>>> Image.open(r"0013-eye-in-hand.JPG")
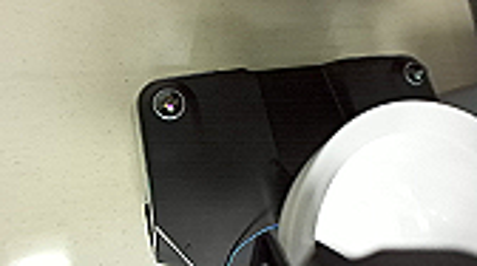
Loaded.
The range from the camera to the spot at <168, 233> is 402 mm.
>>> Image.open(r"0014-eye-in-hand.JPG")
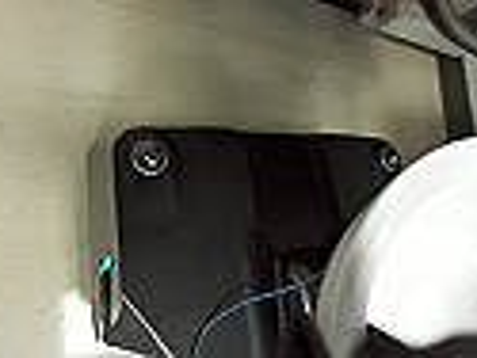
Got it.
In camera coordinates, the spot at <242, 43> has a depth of 1005 mm.
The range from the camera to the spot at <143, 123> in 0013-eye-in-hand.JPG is 432 mm.
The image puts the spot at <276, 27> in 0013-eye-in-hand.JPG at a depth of 860 mm.
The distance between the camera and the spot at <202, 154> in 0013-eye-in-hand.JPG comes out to 441 mm.
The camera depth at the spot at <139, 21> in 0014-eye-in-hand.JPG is 886 mm.
